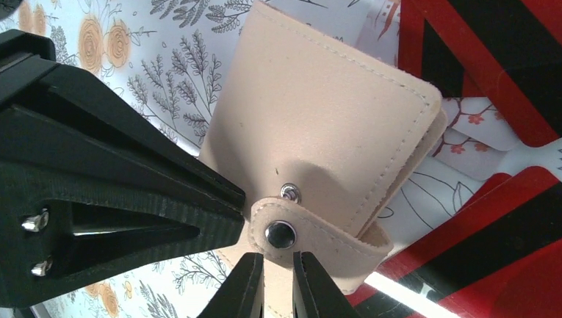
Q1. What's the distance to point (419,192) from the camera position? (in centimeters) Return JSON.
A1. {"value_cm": 9.9}

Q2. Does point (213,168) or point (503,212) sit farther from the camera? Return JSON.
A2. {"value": "point (213,168)"}

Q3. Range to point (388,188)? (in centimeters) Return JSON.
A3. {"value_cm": 8.9}

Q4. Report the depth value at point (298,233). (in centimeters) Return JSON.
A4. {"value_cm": 9.6}

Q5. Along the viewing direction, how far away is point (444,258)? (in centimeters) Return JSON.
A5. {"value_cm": 9.6}

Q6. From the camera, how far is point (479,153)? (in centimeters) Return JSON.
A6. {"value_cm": 8.7}

